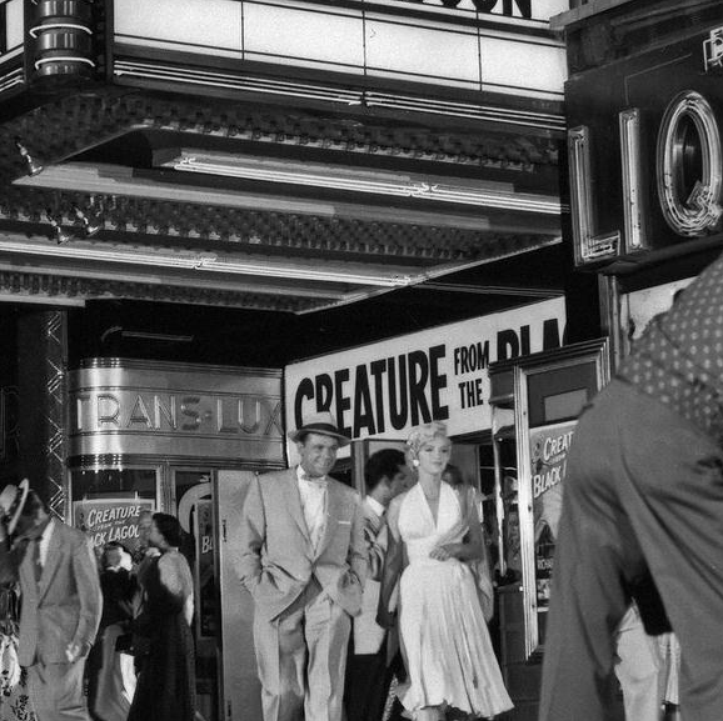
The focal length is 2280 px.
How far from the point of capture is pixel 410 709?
11931 millimetres

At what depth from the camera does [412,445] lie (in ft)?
40.2

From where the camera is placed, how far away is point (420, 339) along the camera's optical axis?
1753 cm

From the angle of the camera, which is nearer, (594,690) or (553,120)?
(594,690)

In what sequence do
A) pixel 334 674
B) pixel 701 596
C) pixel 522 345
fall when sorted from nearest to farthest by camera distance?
pixel 701 596, pixel 334 674, pixel 522 345

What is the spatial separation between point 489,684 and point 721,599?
611 centimetres

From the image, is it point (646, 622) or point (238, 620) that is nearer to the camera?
point (646, 622)

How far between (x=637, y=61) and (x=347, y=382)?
5.65m

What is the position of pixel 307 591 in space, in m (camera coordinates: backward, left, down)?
(-12.13, 0.29, 1.22)

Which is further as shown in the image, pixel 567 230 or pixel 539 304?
pixel 539 304

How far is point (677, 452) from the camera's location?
6.06 meters

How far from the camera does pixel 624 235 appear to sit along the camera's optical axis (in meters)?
13.3

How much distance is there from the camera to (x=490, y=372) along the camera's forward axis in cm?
1620

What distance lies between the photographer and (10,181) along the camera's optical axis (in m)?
14.3

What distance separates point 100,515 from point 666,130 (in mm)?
7509

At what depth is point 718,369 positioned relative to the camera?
19.8 feet

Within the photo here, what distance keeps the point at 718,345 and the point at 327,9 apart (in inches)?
288

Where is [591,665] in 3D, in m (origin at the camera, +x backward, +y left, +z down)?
(-6.30, -0.63, 0.83)

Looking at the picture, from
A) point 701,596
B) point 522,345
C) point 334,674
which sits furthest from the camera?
point 522,345

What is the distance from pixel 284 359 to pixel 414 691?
24.4 feet

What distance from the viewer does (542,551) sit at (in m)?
14.5

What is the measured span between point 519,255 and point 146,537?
3.34m

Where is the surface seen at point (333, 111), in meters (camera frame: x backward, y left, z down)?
(-12.97, 0.16, -1.42)
